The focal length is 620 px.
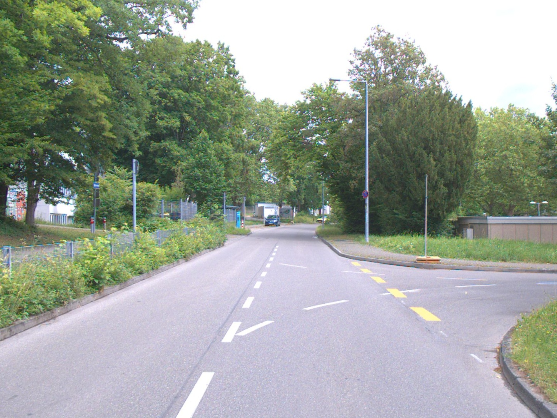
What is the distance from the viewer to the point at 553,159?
2525 cm

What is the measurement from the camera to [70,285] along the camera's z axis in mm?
10104

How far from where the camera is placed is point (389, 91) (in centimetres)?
3831

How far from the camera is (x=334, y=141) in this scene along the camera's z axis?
43.1m

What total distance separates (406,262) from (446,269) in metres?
1.61

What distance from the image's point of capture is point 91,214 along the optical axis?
43460mm

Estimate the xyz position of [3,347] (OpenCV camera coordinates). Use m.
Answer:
(-3.25, 1.56, 7.53)

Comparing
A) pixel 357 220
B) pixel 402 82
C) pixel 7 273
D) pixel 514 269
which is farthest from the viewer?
pixel 357 220

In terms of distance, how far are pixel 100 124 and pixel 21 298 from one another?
680 inches

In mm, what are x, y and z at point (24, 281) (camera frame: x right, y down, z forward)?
(-3577, 968, 8953)

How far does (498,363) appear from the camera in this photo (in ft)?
21.5

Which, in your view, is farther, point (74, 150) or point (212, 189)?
point (212, 189)

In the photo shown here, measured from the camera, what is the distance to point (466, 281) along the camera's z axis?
1628 cm

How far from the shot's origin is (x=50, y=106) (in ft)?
69.5

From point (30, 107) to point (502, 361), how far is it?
18.8 m

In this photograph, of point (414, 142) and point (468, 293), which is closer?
point (468, 293)

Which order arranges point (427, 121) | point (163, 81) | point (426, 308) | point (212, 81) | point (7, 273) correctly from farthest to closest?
point (212, 81)
point (163, 81)
point (427, 121)
point (426, 308)
point (7, 273)

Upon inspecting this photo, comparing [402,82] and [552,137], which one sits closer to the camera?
[552,137]

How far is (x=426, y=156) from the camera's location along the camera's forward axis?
111ft

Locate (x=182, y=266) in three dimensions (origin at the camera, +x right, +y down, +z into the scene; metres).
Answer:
(-2.90, 1.68, 19.11)

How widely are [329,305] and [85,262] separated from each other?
15.1 feet

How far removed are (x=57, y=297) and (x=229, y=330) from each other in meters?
2.84

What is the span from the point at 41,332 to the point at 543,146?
23637mm
